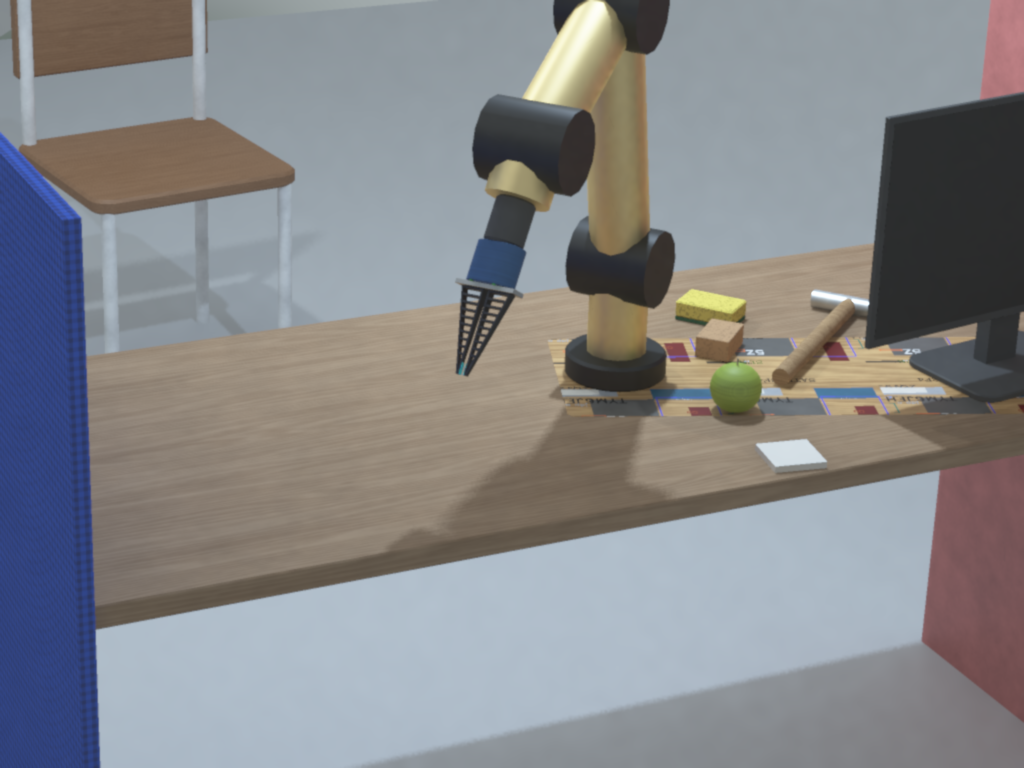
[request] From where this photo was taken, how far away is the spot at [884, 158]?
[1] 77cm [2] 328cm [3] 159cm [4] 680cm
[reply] [2] 328cm
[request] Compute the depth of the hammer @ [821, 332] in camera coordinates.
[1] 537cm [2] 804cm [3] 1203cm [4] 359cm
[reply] [4] 359cm
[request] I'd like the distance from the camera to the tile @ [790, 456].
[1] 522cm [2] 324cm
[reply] [2] 324cm
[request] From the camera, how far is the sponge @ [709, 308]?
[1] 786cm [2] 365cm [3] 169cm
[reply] [2] 365cm
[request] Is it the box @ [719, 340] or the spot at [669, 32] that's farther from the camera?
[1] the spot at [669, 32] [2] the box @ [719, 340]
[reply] [1] the spot at [669, 32]
